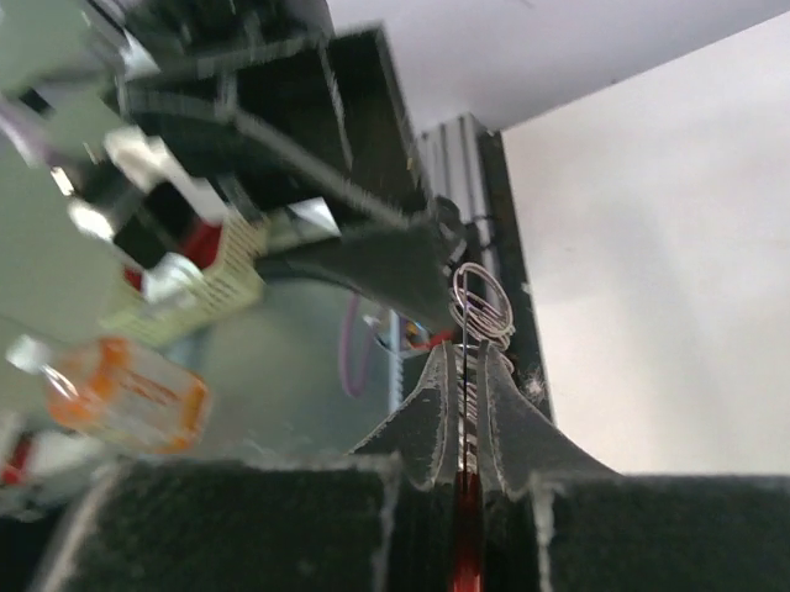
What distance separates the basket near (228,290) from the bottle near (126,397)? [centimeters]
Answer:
18.7
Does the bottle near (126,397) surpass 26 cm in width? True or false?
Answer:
False
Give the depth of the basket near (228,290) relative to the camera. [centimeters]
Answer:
70.2
